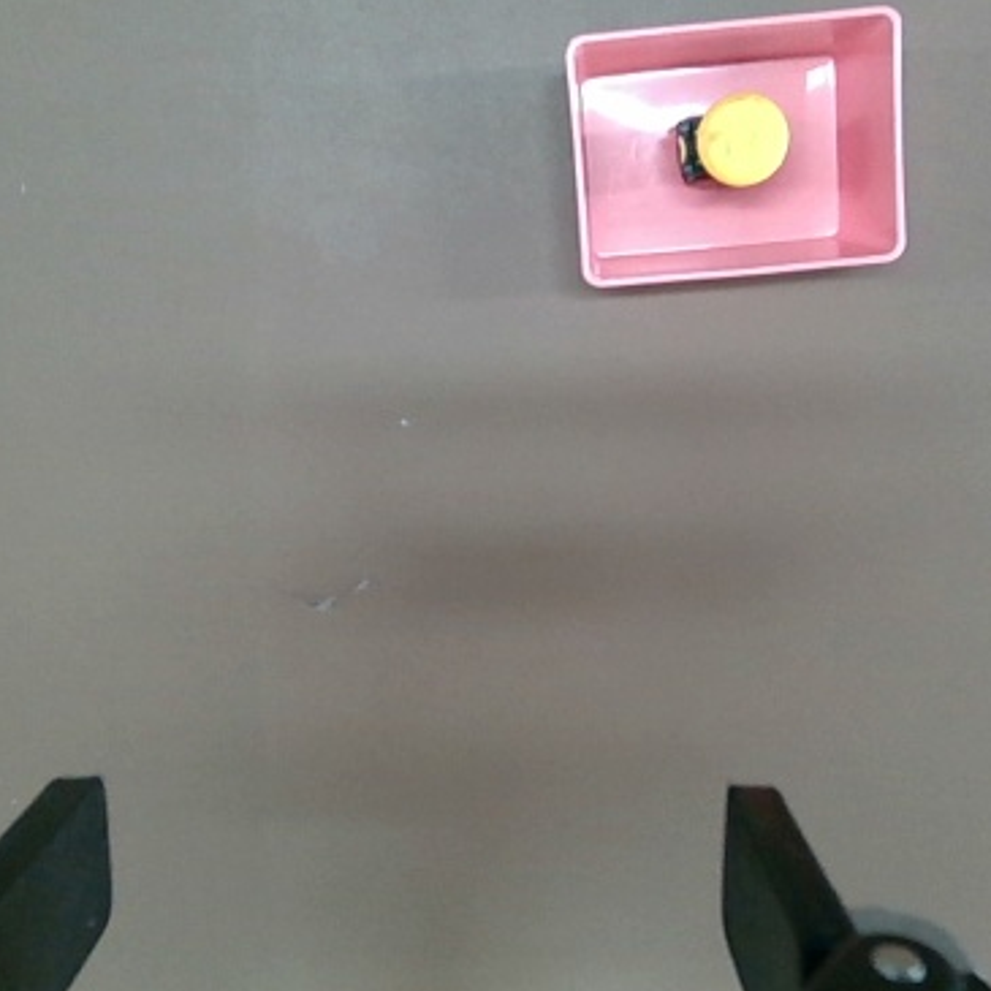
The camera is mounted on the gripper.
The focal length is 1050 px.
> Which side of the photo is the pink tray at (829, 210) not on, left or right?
left
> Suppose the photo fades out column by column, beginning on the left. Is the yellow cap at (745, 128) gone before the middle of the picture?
no
